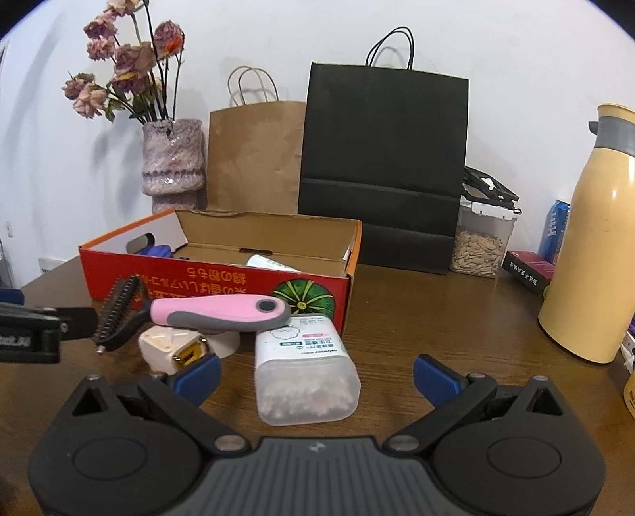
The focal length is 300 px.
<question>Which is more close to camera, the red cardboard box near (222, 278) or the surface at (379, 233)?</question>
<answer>the red cardboard box near (222, 278)</answer>
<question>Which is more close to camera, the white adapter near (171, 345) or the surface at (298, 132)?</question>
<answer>the white adapter near (171, 345)</answer>
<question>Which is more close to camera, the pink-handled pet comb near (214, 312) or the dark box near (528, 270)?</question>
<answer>the pink-handled pet comb</answer>
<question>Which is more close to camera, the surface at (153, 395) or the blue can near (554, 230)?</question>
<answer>the surface at (153, 395)</answer>
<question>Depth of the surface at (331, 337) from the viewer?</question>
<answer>20.7 centimetres</answer>
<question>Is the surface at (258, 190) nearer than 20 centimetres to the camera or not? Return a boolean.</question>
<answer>false</answer>
